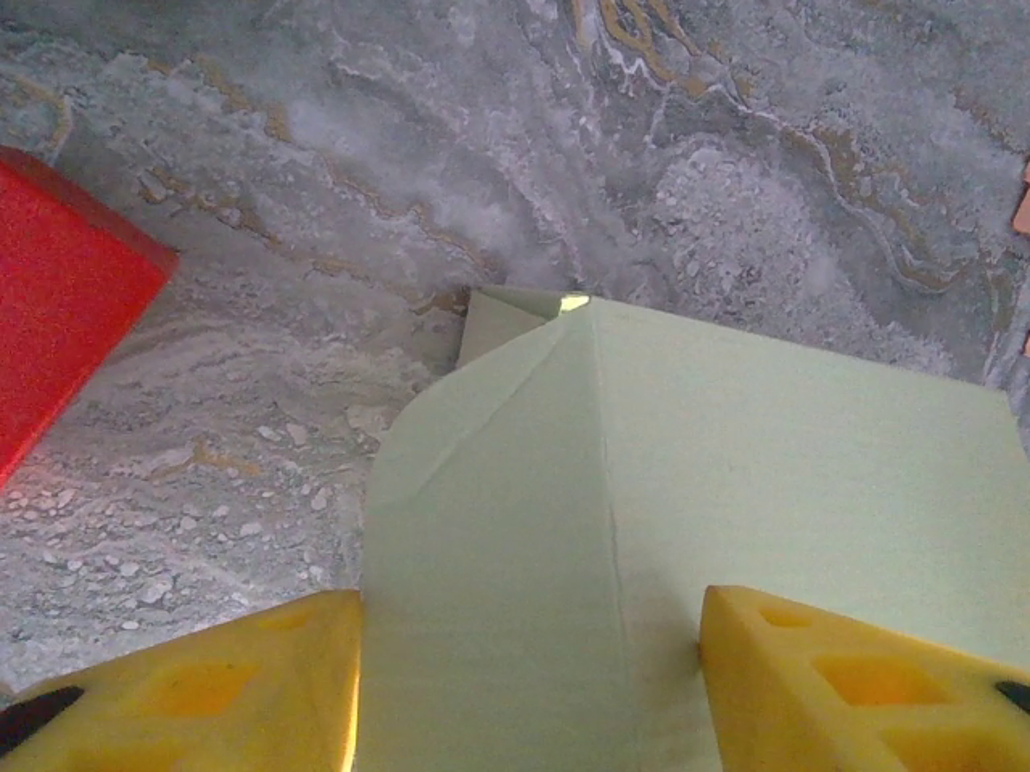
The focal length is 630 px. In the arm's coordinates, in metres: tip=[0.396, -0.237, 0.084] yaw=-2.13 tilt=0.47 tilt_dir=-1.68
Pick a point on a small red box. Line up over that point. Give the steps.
Small red box: at (57, 306)
Spot straight below the gripper: (531, 624)
Gap right in the image ≈ -0.059 m
Gap up in the image ≈ 0.047 m
Image right, in the arm's axes = (cos(yaw), sin(yaw)) = (cos(-2.13), sin(-2.13)) = (-0.531, -0.848)
Image up, in the arm's axes = (-sin(yaw), cos(yaw)) = (0.848, -0.531)
Move = gap right * image right + gap up * image up = -0.059 * (-0.531, -0.848) + 0.047 * (0.848, -0.531) = (0.071, 0.025) m
New position = tip + move = (0.396, -0.237) + (0.071, 0.025) = (0.467, -0.212) m
Distance to move = sqrt(0.071^2 + 0.025^2) = 0.075 m
Lined up already (within 0.02 m)? 0.075 >= 0.02, so no
